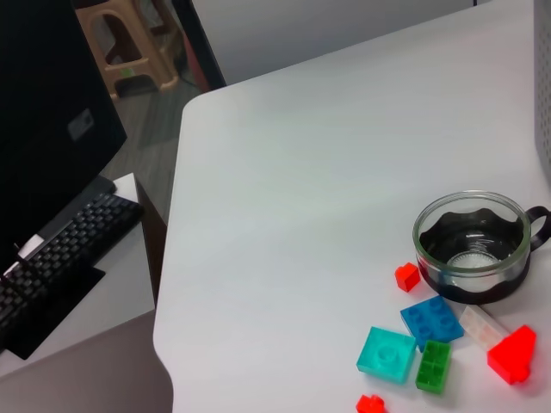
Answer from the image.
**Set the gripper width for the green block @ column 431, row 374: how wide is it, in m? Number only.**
0.016

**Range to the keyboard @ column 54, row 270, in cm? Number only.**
80.8

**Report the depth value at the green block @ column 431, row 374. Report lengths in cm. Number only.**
32.9

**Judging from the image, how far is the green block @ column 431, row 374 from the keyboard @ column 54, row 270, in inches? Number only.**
25.6

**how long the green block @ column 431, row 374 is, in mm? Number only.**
33

